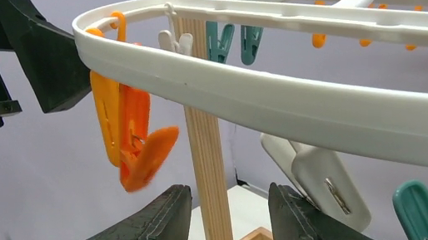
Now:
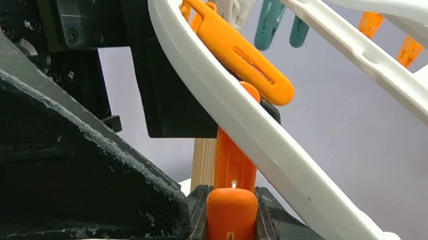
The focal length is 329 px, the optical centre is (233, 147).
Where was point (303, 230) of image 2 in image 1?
on the gripper
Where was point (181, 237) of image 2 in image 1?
on the gripper
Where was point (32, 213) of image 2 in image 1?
out of view
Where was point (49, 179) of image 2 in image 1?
out of view
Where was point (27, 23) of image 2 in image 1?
out of view
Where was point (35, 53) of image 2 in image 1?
out of view
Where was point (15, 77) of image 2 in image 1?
out of view
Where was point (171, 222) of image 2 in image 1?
on the gripper
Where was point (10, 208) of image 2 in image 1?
out of view
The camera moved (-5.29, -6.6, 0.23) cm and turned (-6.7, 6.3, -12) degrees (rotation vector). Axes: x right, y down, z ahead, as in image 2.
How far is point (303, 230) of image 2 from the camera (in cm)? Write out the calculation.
Same point in image 1: it moves with the camera, so can't triangulate
Depth ≈ 9.0 cm
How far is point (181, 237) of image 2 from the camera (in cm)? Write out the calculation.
Same point in image 1: it moves with the camera, so can't triangulate
Depth ≈ 8.2 cm
